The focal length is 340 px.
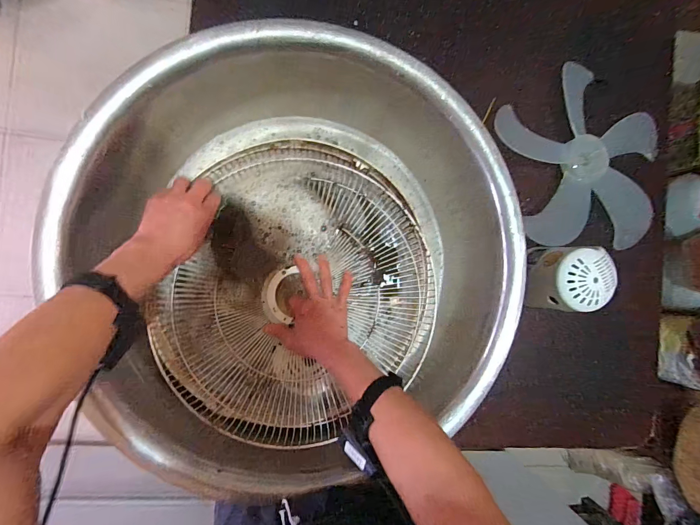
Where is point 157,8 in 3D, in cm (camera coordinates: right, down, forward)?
(-73.9, -97.5, 130.0)

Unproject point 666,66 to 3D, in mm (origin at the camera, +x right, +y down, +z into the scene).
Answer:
(587, -364, 629)

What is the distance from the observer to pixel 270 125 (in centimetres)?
58.7

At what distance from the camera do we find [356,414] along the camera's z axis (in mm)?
420

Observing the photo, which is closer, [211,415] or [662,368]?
[211,415]

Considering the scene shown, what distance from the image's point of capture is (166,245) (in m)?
0.43

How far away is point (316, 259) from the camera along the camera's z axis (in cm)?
58.5

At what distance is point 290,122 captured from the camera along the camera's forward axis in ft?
1.94

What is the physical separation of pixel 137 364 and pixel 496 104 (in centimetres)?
75.9

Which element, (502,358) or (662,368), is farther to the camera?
(662,368)

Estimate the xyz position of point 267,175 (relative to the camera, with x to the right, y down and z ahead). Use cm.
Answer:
(-14.0, -14.8, 57.8)

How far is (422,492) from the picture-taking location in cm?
33.0

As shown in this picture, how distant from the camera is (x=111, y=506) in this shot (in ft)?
2.62

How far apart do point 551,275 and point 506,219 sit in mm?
163

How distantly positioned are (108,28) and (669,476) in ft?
7.87

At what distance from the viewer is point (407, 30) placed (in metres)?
0.65

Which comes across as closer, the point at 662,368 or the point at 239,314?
the point at 239,314

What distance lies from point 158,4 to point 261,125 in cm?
117.8

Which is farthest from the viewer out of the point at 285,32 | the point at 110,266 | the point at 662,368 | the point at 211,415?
the point at 662,368

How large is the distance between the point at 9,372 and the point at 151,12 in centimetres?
155.4

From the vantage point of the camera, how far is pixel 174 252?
1.454 feet

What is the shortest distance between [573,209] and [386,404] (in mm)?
510

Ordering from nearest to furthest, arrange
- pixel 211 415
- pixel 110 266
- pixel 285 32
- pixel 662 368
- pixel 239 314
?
pixel 110 266
pixel 285 32
pixel 211 415
pixel 239 314
pixel 662 368
